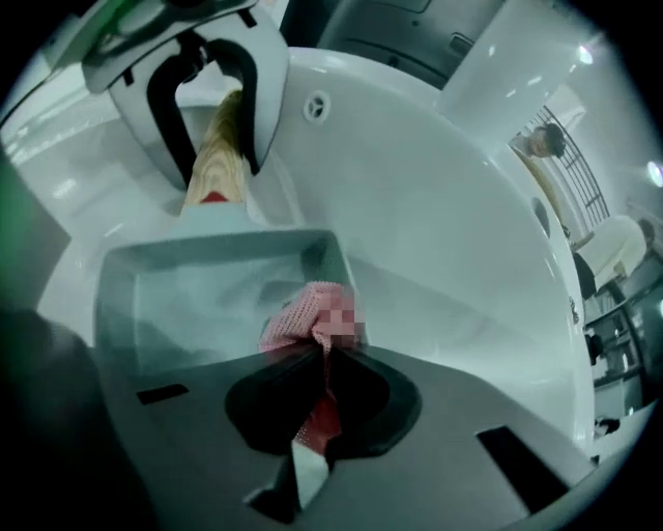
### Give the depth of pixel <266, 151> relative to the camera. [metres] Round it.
0.09 m

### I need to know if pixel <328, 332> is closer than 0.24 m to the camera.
Yep

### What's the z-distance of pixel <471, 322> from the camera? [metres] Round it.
0.09 m

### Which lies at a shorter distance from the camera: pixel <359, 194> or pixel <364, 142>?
Pixel <364, 142>

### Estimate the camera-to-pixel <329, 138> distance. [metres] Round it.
0.10 m

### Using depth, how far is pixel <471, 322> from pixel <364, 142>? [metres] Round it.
0.15 m

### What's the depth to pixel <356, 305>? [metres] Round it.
0.11 m

